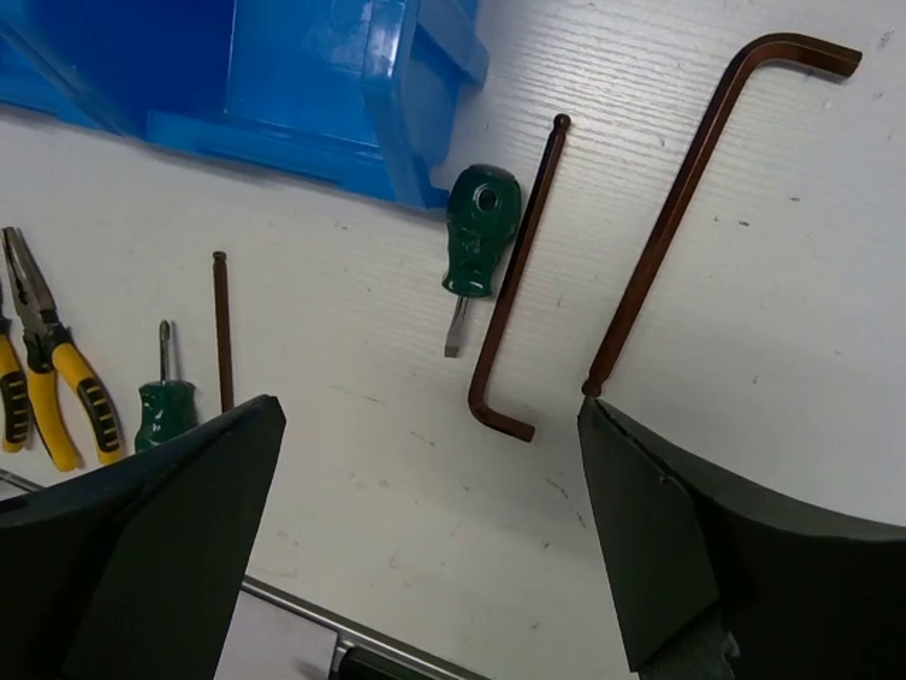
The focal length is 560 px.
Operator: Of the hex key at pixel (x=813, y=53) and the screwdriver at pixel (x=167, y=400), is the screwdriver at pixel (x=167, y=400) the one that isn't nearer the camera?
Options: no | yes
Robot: yes
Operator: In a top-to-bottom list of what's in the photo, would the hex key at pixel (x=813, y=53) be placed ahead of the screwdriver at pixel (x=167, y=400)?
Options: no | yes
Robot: yes
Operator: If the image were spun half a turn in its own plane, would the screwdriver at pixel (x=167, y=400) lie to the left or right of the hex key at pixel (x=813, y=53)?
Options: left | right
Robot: right
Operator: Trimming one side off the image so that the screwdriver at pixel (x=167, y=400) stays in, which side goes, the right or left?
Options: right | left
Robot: right
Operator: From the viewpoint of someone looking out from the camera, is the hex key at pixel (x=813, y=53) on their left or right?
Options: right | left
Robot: right
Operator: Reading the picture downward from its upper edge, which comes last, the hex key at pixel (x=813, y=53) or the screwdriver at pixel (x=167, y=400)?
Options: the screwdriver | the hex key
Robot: the screwdriver
